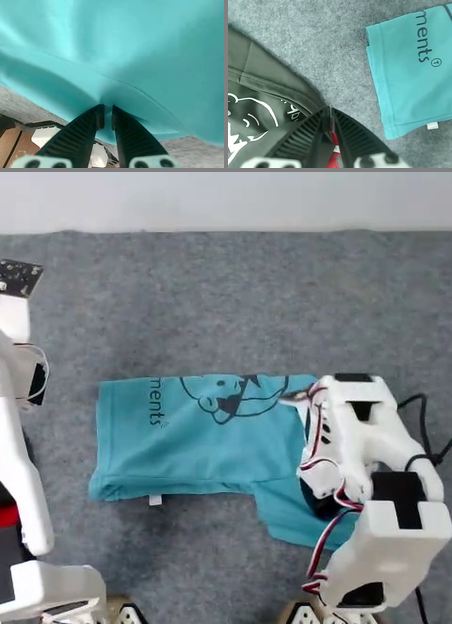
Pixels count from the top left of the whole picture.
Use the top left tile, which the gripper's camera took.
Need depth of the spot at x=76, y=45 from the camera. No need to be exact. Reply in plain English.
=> Seen from the camera, the spot at x=76, y=45 lies at a depth of 9 cm.
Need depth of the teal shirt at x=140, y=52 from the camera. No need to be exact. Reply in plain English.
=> Seen from the camera, the teal shirt at x=140, y=52 lies at a depth of 9 cm.
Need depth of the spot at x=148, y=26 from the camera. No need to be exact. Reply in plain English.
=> Seen from the camera, the spot at x=148, y=26 lies at a depth of 8 cm.
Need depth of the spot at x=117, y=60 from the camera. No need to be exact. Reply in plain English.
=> Seen from the camera, the spot at x=117, y=60 lies at a depth of 10 cm.
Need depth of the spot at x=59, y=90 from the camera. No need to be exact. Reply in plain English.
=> Seen from the camera, the spot at x=59, y=90 lies at a depth of 13 cm.
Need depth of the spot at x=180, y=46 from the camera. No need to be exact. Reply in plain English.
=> Seen from the camera, the spot at x=180, y=46 lies at a depth of 8 cm.
